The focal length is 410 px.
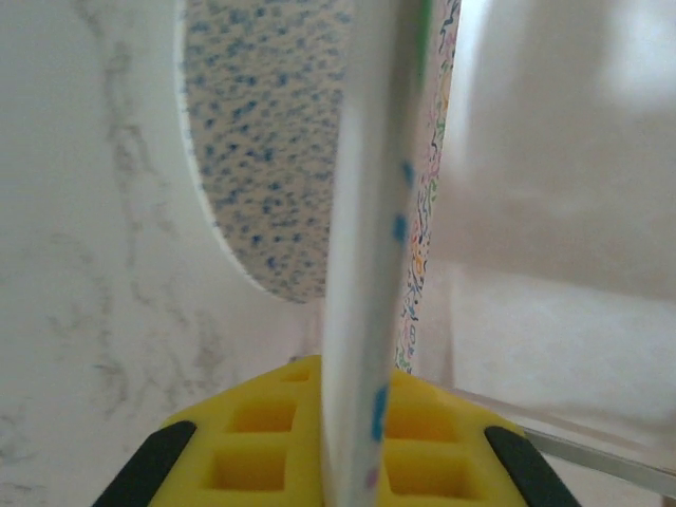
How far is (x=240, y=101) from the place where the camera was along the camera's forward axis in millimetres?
190

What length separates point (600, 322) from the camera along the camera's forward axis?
0.472 meters

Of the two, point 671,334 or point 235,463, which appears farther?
point 671,334

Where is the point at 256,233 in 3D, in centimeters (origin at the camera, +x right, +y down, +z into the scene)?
(-4.1, -0.9, 21.1)

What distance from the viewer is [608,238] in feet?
1.374

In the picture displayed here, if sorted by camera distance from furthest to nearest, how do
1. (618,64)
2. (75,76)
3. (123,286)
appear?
1. (618,64)
2. (123,286)
3. (75,76)

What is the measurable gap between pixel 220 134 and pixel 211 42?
36 millimetres

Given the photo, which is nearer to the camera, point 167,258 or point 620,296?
point 167,258

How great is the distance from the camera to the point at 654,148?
0.363m

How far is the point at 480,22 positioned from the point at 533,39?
0.164 ft

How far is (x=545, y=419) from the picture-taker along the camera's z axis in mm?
591

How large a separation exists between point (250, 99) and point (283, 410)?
16.3 cm

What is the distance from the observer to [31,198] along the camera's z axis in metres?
0.131

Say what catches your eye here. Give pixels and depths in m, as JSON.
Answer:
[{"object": "plate", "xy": [364, 265], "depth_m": 0.052}]

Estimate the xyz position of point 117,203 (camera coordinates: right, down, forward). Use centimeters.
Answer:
(-8.5, -1.9, 15.9)

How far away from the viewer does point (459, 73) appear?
1.323 feet

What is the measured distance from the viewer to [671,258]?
0.402 m

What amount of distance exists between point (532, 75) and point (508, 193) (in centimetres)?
12.0
